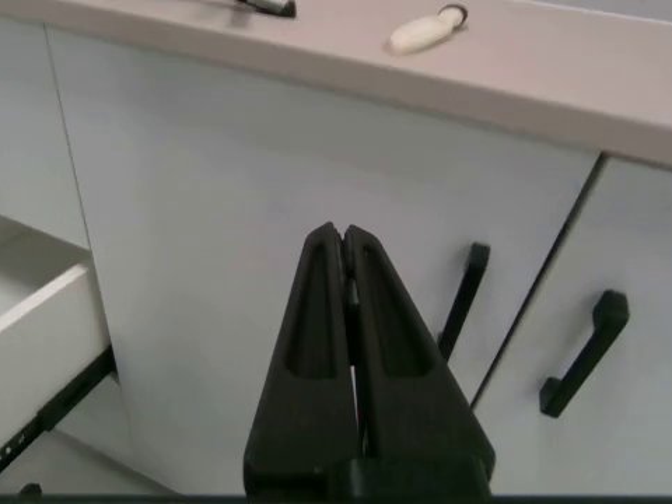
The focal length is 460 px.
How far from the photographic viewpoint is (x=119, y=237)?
1.458 ft

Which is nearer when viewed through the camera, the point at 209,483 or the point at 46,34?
the point at 46,34

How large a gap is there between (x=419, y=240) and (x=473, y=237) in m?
0.038

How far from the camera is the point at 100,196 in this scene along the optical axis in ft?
1.388

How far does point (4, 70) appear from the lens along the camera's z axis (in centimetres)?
38.6

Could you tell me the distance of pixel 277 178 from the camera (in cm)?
34.3

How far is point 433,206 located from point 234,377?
31.0 cm

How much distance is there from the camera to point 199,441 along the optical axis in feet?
2.005

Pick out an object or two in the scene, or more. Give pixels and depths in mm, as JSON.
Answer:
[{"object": "cupboard doors", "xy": [522, 349], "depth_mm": 358}]

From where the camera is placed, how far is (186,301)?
46.0 centimetres

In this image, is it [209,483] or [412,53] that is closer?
[412,53]

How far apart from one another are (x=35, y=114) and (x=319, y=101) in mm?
284

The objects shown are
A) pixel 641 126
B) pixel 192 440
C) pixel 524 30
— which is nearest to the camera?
pixel 641 126

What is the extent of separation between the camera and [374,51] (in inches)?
10.67

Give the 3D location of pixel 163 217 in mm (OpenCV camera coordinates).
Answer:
(-159, -31, 407)

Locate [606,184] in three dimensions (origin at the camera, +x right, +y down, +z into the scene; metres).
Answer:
(0.158, -0.040, 0.275)

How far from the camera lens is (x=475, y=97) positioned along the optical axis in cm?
25.7

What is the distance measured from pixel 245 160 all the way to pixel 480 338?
229 millimetres
